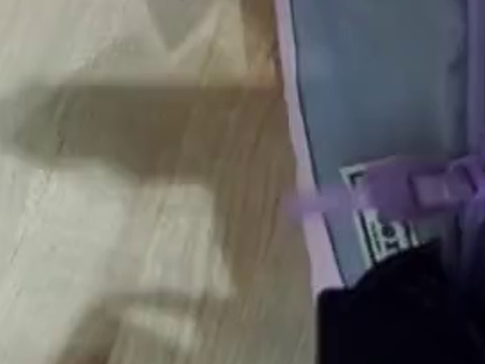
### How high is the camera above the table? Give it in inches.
Around 10.1 inches.

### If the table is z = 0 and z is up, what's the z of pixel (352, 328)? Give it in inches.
Around 5.5 inches.

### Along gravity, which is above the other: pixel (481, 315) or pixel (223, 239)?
Pixel (481, 315).

